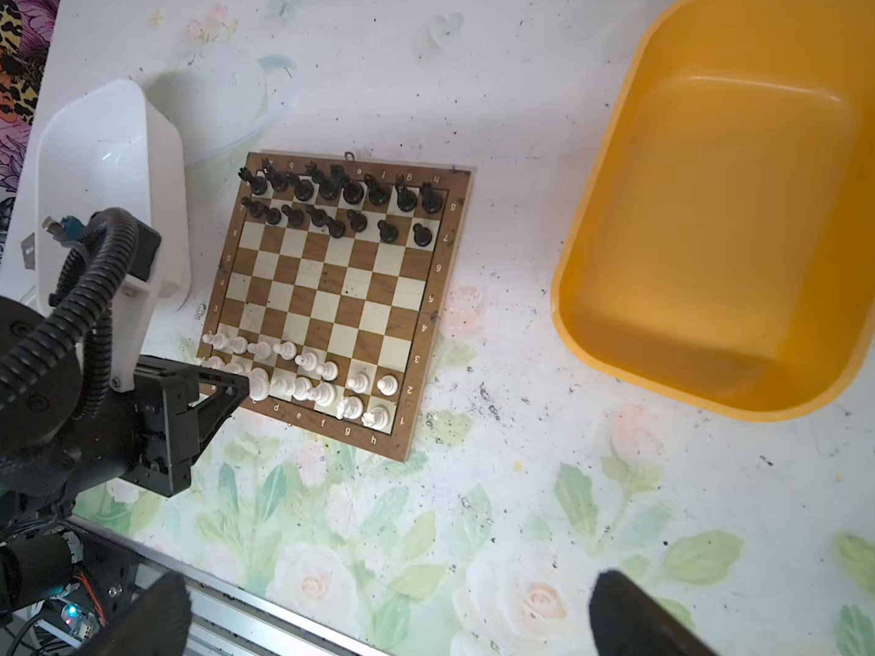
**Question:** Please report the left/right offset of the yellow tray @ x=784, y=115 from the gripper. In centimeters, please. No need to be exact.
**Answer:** Something like 28 centimeters right.

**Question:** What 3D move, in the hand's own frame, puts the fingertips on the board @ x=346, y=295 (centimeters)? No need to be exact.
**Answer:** The fingertips will meet the board @ x=346, y=295 after a gripper-frame move of 4 centimeters left, 4 centimeters down and 30 centimeters forward.

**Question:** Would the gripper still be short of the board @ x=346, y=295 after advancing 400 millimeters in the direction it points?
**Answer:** no

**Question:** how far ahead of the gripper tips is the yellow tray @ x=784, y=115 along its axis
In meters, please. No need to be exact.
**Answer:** 0.27 meters.

